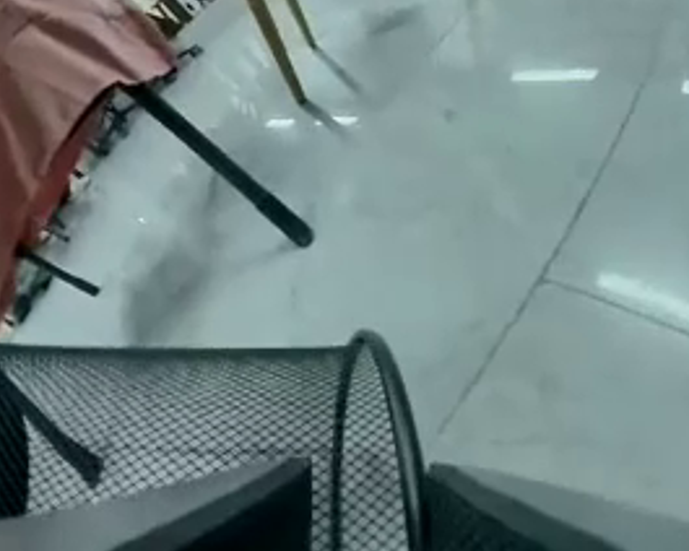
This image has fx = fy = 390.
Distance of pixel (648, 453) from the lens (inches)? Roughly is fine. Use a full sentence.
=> The range from the camera to pixel (648, 453) is 8 inches.
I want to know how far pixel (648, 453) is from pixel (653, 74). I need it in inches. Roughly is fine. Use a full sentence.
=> The distance of pixel (648, 453) from pixel (653, 74) is about 16 inches.
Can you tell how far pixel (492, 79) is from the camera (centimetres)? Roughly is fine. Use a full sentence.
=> Relative to the camera, pixel (492, 79) sits at a depth of 50 centimetres.
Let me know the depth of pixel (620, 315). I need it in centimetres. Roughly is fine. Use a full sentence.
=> The depth of pixel (620, 315) is 25 centimetres.
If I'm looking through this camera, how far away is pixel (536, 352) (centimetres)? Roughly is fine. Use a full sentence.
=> The distance between the lens and pixel (536, 352) is 27 centimetres.
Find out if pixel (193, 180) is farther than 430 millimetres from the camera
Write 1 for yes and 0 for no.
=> 1
